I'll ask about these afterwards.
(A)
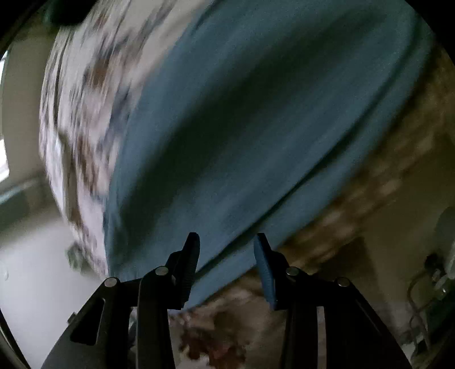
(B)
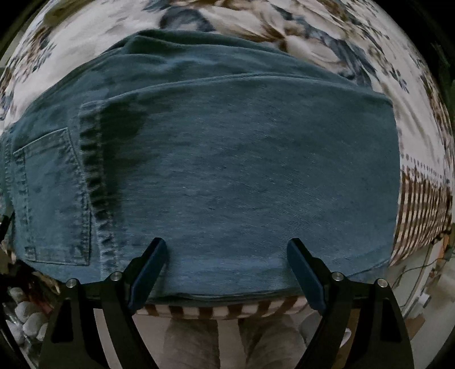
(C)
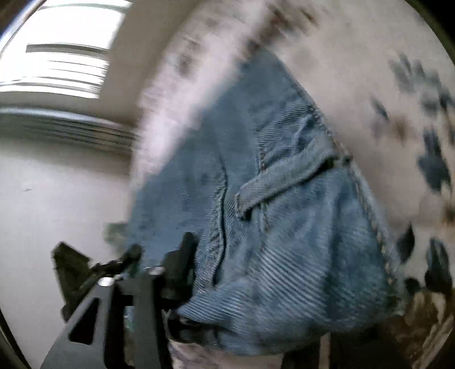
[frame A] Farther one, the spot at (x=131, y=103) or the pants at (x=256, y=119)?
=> The spot at (x=131, y=103) is farther.
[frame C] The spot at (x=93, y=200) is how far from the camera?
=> I'd estimate 1.475 metres.
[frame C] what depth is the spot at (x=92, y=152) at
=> That's 1.618 metres.
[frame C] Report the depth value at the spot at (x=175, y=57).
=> About 0.614 metres from the camera.
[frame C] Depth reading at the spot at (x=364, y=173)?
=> That's 0.099 metres.
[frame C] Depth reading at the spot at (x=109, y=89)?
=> About 1.178 metres from the camera.
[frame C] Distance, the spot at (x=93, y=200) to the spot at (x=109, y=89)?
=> About 1.156 metres apart.
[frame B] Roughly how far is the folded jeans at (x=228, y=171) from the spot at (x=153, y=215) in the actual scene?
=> Estimated: 0.058 metres.
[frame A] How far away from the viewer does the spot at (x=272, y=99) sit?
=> Close to 0.128 metres.
